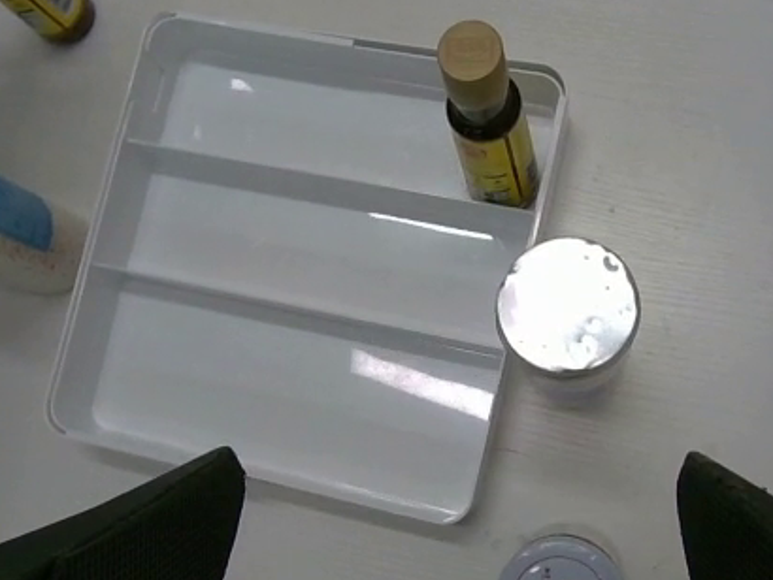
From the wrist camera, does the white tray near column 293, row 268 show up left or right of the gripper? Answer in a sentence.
Compared with the jaws, the white tray near column 293, row 268 is off to the left.

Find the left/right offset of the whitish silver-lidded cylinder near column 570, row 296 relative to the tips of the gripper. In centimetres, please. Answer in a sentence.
Compared with the fingertips, the whitish silver-lidded cylinder near column 570, row 296 sits off to the side by 3.8cm to the right.

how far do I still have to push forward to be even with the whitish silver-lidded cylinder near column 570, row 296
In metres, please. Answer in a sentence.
Along where the gripper points, the separation between its tips and the whitish silver-lidded cylinder near column 570, row 296 is 0.133m.

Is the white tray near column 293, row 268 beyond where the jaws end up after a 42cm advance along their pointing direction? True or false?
false

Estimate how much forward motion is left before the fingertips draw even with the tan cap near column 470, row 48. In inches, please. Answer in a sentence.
The tan cap near column 470, row 48 lies ahead of the gripper tips, along the gripper axis, by 8.7in.

